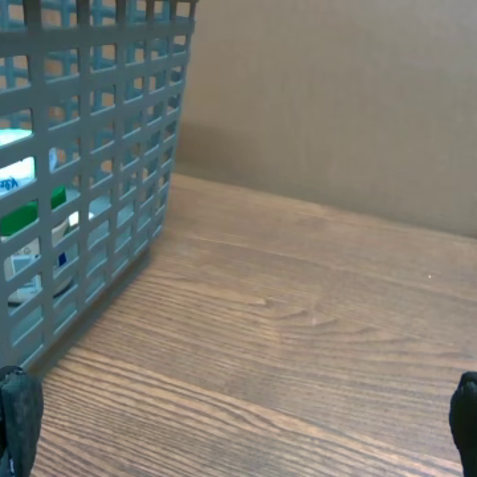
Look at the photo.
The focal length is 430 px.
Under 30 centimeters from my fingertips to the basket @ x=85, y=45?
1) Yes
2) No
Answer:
1
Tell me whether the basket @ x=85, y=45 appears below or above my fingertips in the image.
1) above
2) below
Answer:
1
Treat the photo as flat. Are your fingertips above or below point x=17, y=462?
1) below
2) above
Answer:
2
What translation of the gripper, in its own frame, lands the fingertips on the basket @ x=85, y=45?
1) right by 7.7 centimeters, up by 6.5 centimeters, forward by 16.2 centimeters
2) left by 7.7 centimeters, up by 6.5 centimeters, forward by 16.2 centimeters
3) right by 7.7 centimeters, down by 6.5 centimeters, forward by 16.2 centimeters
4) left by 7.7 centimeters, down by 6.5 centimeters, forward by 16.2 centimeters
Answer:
2
